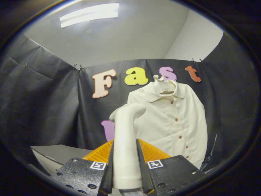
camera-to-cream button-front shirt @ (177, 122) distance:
14.2 inches
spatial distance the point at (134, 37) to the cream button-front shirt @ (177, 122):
87.2 inches
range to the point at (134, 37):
65.5 inches
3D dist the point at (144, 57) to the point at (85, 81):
83.0 inches
